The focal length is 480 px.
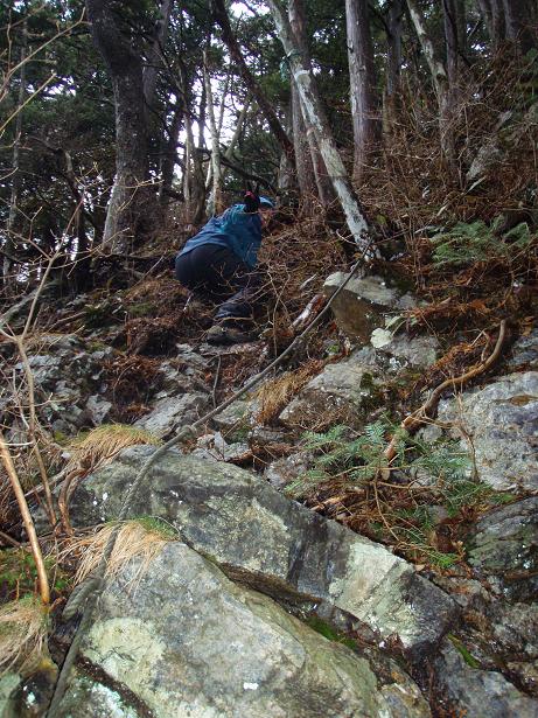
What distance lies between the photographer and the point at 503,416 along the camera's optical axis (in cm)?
317

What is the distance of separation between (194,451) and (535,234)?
318 cm

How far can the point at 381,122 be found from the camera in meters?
7.26

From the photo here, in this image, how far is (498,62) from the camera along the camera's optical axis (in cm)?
627

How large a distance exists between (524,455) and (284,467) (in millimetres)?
1556

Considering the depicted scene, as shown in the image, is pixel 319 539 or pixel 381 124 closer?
pixel 319 539

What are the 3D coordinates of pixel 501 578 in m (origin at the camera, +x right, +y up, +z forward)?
(1.16, -1.10, 2.38)

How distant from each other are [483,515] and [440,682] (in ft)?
3.06

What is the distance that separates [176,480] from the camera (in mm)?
2656

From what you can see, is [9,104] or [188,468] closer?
[188,468]

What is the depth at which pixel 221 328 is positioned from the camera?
5969 mm

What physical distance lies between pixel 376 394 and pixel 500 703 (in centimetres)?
223

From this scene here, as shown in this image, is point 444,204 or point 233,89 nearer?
point 444,204

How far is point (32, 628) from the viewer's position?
199 centimetres

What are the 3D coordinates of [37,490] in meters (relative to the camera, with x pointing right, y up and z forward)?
(-1.44, -0.82, 2.97)

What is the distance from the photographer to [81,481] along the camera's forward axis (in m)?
2.90

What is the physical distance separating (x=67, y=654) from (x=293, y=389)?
2.73m

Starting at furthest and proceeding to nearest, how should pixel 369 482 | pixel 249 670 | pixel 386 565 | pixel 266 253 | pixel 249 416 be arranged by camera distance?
pixel 266 253
pixel 249 416
pixel 369 482
pixel 386 565
pixel 249 670

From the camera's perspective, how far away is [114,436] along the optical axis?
10.6 feet

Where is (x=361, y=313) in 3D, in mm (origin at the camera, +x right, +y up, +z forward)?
(877, 433, 4543)

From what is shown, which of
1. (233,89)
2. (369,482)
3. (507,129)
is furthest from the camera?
(233,89)

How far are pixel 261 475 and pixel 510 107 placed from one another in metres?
5.11

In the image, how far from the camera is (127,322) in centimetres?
632
